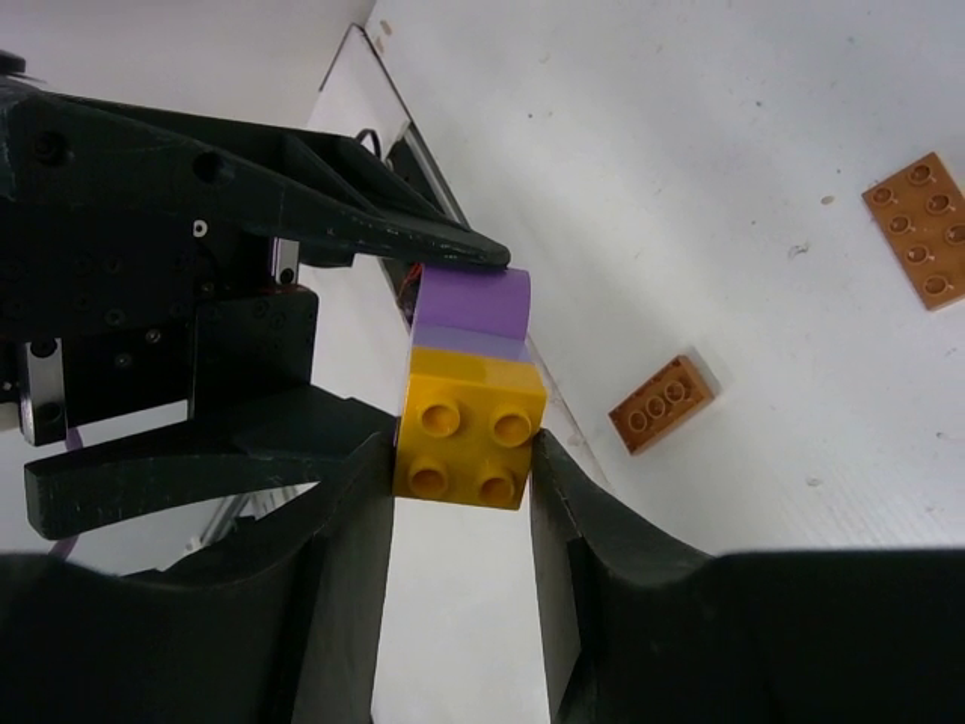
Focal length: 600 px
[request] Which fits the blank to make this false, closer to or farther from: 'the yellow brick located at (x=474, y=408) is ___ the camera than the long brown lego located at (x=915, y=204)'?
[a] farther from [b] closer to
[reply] [a]
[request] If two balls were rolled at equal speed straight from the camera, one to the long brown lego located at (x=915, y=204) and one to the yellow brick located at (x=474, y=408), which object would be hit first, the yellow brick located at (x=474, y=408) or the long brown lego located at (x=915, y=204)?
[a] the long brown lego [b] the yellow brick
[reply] [b]
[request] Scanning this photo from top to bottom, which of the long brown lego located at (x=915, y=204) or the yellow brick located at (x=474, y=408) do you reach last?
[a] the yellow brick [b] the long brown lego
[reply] [a]
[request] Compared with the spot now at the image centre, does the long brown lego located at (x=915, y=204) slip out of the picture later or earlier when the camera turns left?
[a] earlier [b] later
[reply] [a]
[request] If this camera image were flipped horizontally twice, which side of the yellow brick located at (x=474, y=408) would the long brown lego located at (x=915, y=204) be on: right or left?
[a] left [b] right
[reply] [b]
